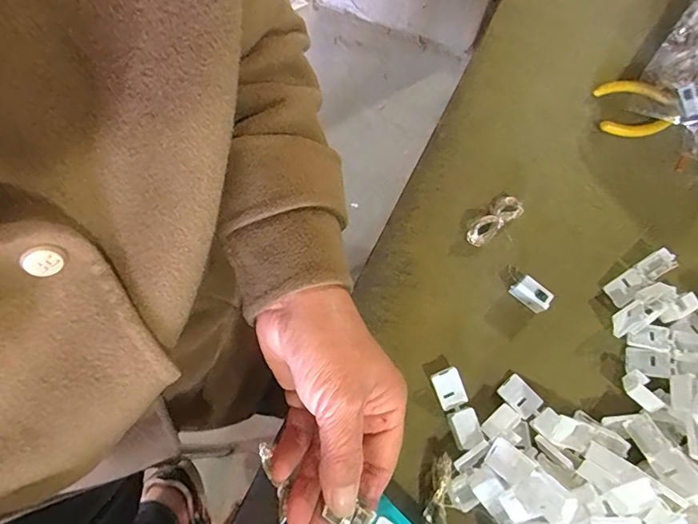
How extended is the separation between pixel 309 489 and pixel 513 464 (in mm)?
127

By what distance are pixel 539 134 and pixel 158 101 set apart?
1.014 feet

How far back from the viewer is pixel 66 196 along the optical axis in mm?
188

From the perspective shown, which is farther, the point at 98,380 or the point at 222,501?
the point at 222,501

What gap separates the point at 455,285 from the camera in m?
0.343

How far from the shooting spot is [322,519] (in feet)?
0.793

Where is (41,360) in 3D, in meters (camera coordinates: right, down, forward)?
(-0.138, 0.044, 0.204)

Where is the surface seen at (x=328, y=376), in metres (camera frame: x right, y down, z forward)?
(-0.010, 0.058, 0.230)

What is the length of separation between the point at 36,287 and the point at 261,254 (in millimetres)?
107

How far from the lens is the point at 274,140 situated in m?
0.273

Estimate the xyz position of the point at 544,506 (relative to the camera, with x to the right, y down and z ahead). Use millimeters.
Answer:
(110, 137, 255)

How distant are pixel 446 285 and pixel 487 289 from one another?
3.1cm

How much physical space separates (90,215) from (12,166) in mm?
33

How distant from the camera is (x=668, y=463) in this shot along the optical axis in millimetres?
273

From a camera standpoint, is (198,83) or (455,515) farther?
(455,515)

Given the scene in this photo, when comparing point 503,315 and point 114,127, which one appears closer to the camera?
point 114,127

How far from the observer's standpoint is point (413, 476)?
31.0cm

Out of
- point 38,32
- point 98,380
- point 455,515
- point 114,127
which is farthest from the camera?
point 455,515

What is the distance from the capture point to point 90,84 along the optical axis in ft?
0.580

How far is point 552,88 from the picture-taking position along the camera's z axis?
39.2 centimetres

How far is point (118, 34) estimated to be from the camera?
17.1 cm

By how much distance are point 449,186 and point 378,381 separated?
0.185m

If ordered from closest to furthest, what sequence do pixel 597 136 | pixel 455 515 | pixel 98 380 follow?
pixel 98 380 < pixel 455 515 < pixel 597 136
